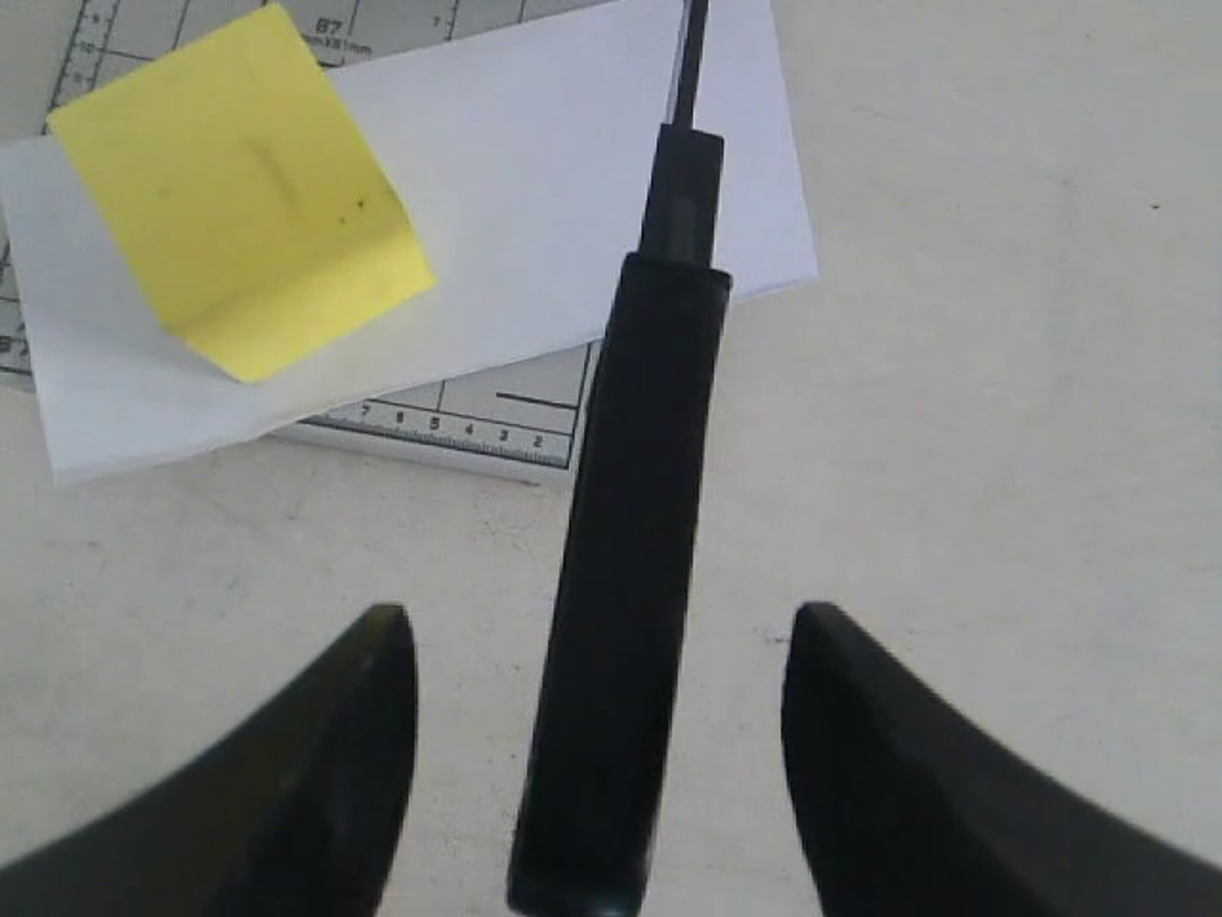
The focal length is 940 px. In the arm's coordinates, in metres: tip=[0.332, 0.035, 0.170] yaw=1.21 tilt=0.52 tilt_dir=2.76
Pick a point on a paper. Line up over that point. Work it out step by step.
Paper: at (243, 195)
Where the gripper would land: (602, 663)
Gap right in the image ≈ -0.082 m
Gap up in the image ≈ 0.095 m
Image right, in the arm's axes = (cos(yaw), sin(yaw)) = (cos(1.21), sin(1.21)) = (0.353, 0.936)
Image up, in the arm's axes = (-sin(yaw), cos(yaw)) = (-0.936, 0.353)
Move = gap right × image right + gap up × image up = -0.082 × (0.353, 0.936) + 0.095 × (-0.936, 0.353) = (-0.118, -0.043) m
Target = tip + move = (0.332, 0.035) + (-0.118, -0.043) = (0.214, -0.008) m
Length of the move = √((-0.118)² + (-0.043)²) = 0.126 m
Lined up already (within 0.02 m)? 0.126 ≥ 0.02, so no
